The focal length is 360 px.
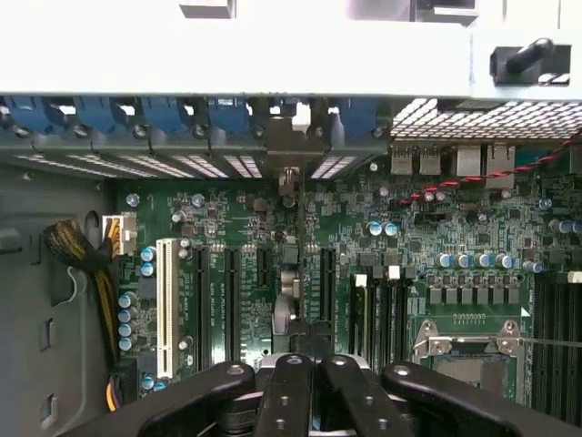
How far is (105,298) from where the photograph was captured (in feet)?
0.712

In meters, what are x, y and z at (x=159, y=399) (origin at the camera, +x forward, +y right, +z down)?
(0.085, -0.031, 0.042)

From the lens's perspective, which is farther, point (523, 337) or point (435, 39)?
point (523, 337)

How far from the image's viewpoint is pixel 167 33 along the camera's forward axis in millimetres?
81

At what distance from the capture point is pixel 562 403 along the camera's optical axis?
0.781ft

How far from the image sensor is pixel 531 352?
0.238 m

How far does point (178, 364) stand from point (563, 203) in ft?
0.904

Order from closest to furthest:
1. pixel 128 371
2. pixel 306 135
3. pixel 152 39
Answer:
pixel 152 39, pixel 306 135, pixel 128 371

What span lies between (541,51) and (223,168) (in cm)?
13.4

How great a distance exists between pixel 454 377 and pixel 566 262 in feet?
0.352

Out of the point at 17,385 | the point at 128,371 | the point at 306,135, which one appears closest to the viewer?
the point at 306,135

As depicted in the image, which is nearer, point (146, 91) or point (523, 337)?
point (146, 91)

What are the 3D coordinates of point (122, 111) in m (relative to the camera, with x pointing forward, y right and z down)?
(0.116, -0.055, -0.036)

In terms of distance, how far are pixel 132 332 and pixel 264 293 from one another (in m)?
0.088

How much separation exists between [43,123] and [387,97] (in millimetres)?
105

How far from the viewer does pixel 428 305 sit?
235 millimetres

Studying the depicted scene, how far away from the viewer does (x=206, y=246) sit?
23.0 cm

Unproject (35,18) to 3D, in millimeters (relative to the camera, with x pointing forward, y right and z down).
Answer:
(79, -57, -45)

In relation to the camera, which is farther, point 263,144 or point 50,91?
point 263,144

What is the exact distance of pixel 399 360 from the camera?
234mm

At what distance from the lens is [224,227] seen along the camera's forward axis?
9.12 inches

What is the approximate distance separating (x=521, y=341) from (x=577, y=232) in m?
0.081

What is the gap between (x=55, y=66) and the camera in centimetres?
8.1
